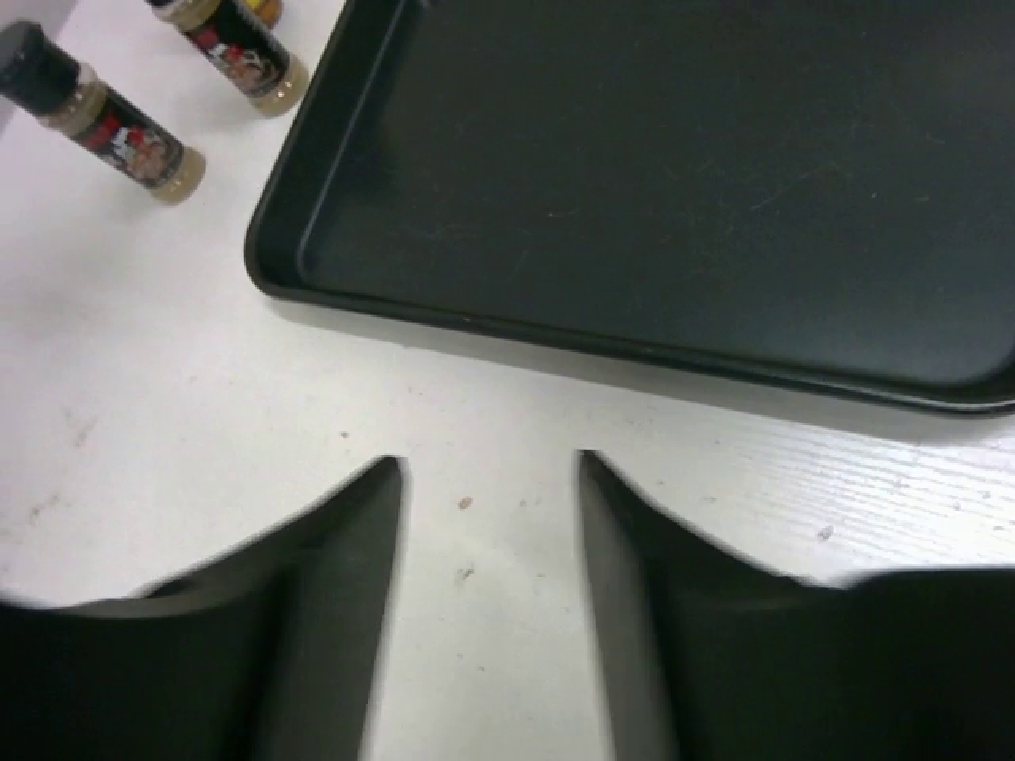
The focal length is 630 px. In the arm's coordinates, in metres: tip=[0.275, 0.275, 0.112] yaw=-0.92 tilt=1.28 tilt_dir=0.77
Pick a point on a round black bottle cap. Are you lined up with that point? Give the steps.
Round black bottle cap: pixel (40, 72)
Going straight down, the gripper lands at: (595, 526)
Offset right in the picture: about -0.236 m
Offset up in the picture: about 0.222 m
Picture right, in the arm's axes = (cos(yaw), sin(yaw)) = (cos(-0.92), sin(-0.92)) = (0.606, -0.796)
Picture up, in the arm's axes = (-sin(yaw), cos(yaw)) = (0.796, 0.606)
Move = offset right * picture right + offset up * picture up = -0.236 * (0.606, -0.796) + 0.222 * (0.796, 0.606) = (0.034, 0.322) m
Target = tip + move = (0.275, 0.275) + (0.034, 0.322) = (0.309, 0.597) m
Distance to move = sqrt(0.034^2 + 0.322^2) = 0.324 m
Lined up (within 0.02 m)? 0.324 >= 0.02, so no
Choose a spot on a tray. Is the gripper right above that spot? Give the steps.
Tray: pixel (758, 191)
Going straight down, the gripper lands at: (595, 526)
Offset right in the picture: about 0.075 m
Offset up in the picture: about 0.122 m
Picture right, in the arm's axes = (cos(yaw), sin(yaw)) = (cos(-0.92), sin(-0.92)) = (0.606, -0.796)
Picture up, in the arm's axes = (-sin(yaw), cos(yaw)) = (0.796, 0.606)
Move = offset right * picture right + offset up * picture up = 0.075 * (0.606, -0.796) + 0.122 * (0.796, 0.606) = (0.143, 0.014) m
Target = tip + move = (0.275, 0.275) + (0.143, 0.014) = (0.418, 0.289) m
Distance to move = sqrt(0.143^2 + 0.014^2) = 0.144 m
Lined up (within 0.02 m)? 0.144 >= 0.02, so no
